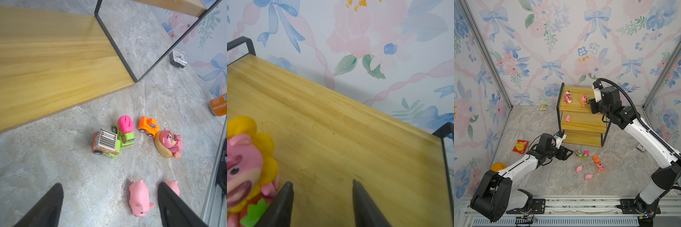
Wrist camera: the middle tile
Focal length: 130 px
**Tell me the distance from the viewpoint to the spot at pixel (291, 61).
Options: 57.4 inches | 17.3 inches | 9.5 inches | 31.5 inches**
17.3 inches

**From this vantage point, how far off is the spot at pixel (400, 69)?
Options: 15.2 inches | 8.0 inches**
15.2 inches

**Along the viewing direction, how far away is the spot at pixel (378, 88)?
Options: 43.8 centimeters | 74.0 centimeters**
43.8 centimeters

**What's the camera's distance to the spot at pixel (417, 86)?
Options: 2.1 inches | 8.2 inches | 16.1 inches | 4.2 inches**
16.1 inches

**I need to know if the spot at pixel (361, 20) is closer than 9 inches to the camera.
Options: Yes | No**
No

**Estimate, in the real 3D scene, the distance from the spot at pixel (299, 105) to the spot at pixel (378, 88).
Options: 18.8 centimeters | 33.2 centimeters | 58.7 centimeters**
33.2 centimeters

